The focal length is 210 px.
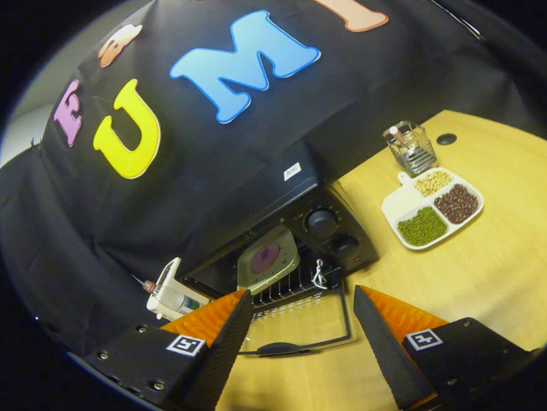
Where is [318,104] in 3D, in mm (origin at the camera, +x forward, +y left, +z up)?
(449, -105, 284)

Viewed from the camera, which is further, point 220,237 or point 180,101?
point 180,101

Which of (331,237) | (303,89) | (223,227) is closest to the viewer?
(331,237)

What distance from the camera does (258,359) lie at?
10.86 inches

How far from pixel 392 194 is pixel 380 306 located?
0.319 metres

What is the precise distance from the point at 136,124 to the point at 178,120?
6.80 inches

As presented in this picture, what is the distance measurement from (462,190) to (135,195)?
3.005 feet

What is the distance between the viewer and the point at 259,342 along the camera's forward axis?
0.287m

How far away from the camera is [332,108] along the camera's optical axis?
44.9 centimetres

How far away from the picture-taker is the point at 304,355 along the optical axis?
236 mm

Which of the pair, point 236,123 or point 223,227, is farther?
point 236,123

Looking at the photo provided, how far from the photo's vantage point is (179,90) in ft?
1.479

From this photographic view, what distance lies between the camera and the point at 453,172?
0.273 metres

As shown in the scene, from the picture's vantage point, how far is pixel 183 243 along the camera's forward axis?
2.413ft

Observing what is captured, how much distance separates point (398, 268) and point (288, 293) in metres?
0.175

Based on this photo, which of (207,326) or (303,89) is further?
(303,89)

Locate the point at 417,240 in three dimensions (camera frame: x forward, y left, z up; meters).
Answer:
(0.245, -0.210, -0.059)

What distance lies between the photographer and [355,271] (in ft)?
1.007

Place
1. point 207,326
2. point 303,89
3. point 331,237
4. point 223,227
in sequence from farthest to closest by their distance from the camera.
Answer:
point 303,89 → point 223,227 → point 331,237 → point 207,326

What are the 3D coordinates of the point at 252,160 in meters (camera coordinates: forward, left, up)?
(0.553, 0.058, 0.139)

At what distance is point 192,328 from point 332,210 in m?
0.201

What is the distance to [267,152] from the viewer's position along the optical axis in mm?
534

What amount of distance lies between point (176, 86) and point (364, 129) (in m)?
0.542
